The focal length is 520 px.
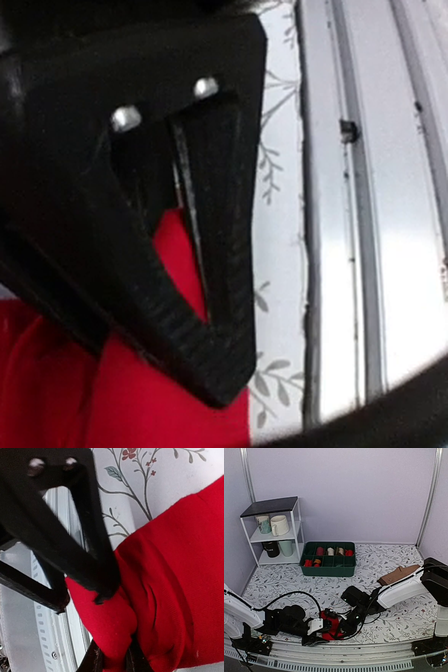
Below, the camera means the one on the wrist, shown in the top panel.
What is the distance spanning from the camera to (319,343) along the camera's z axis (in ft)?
0.438

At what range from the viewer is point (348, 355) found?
132 mm

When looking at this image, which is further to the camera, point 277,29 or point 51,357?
point 277,29

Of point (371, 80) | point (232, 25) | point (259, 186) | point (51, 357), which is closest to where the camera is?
point (232, 25)

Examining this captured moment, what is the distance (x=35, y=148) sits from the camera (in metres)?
0.064

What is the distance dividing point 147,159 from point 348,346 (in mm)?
72

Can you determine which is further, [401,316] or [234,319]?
[401,316]

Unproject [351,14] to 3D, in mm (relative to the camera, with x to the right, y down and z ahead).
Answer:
(55, -89, 205)

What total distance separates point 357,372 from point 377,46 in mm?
131

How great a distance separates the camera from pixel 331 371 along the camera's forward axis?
0.426ft

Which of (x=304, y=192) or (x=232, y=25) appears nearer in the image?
(x=232, y=25)

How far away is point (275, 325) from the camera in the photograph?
0.443 ft

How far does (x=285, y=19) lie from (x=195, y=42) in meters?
0.128

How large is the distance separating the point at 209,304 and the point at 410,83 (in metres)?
0.130

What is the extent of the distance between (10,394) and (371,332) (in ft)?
0.310

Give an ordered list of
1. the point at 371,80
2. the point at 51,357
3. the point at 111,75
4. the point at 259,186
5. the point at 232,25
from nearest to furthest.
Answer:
1. the point at 111,75
2. the point at 232,25
3. the point at 51,357
4. the point at 259,186
5. the point at 371,80

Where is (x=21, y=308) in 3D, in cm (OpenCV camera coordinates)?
(-5.2, 2.2, 12.6)

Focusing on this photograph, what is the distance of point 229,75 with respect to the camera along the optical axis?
97 mm

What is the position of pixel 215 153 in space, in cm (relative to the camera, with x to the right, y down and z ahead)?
(-0.2, -1.4, 10.4)

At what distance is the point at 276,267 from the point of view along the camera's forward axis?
144 mm

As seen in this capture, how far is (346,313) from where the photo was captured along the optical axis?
13.8cm

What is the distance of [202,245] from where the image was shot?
0.106 meters

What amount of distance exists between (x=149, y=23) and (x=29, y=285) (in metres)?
0.053
